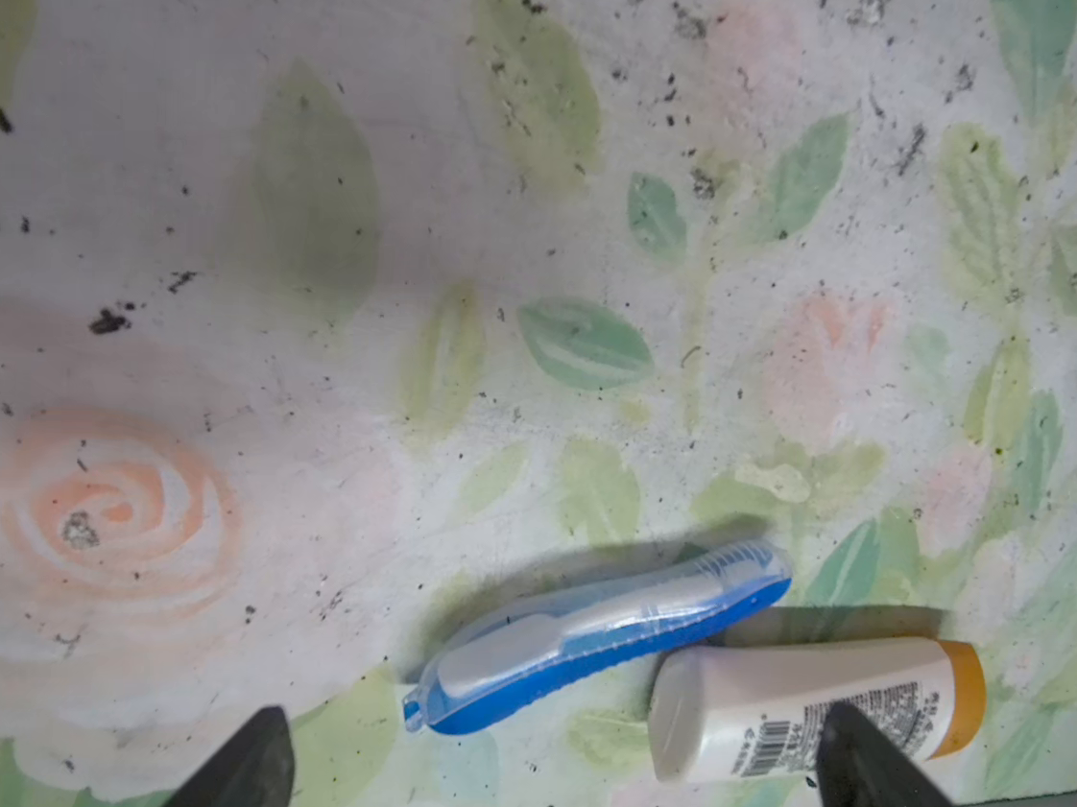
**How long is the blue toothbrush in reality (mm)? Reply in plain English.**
Maybe 105 millimetres.

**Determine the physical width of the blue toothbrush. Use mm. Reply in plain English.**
Maybe 22 millimetres.

